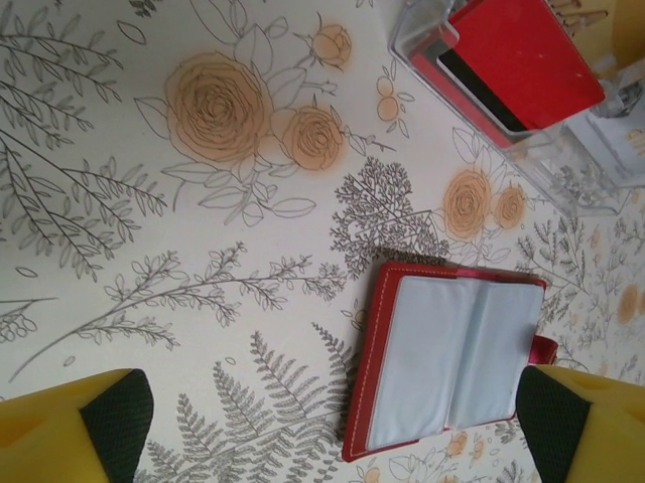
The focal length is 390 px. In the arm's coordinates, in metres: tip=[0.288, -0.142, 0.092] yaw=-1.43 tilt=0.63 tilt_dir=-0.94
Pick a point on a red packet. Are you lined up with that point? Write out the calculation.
Red packet: pixel (524, 50)
Spot straight below the gripper: (226, 300)
Offset right in the image ≈ 0.123 m
Offset up in the image ≈ 0.102 m
Image right, in the arm's axes = (cos(yaw), sin(yaw)) = (cos(-1.43), sin(-1.43)) = (0.140, -0.990)
Image up, in the arm's axes = (-sin(yaw), cos(yaw)) = (0.990, 0.140)
Move = offset right × image right + offset up × image up = 0.123 × (0.140, -0.990) + 0.102 × (0.990, 0.140) = (0.118, -0.107) m
Goal = tip + move = (0.288, -0.142) + (0.118, -0.107) = (0.406, -0.249) m
Length of the move = √(0.118² + (-0.107)²) = 0.159 m
Lined up (within 0.02 m)? 0.159 ≥ 0.02, so no
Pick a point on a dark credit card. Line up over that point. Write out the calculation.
Dark credit card: pixel (482, 93)
Spot straight below the gripper: (226, 300)
Offset right in the image ≈ 0.126 m
Offset up in the image ≈ 0.088 m
Image right, in the arm's axes = (cos(yaw), sin(yaw)) = (cos(-1.43), sin(-1.43)) = (0.140, -0.990)
Image up, in the arm's axes = (-sin(yaw), cos(yaw)) = (0.990, 0.140)
Move = offset right × image right + offset up × image up = 0.126 × (0.140, -0.990) + 0.088 × (0.990, 0.140) = (0.105, -0.112) m
Goal = tip + move = (0.288, -0.142) + (0.105, -0.112) = (0.393, -0.254) m
Length of the move = √(0.105² + (-0.112)²) = 0.154 m
Lined up to begin with (within 0.02 m)? 0.154 ≥ 0.02, so no
